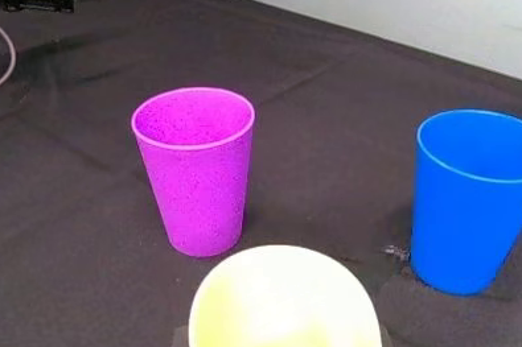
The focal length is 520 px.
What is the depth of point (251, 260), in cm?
16.7
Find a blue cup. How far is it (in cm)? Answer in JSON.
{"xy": [486, 164], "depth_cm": 27.7}
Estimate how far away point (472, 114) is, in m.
0.268
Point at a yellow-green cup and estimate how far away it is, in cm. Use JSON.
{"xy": [284, 329], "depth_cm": 17.8}
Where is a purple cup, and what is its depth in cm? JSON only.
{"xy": [193, 132], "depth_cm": 30.3}
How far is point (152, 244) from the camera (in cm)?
31.1
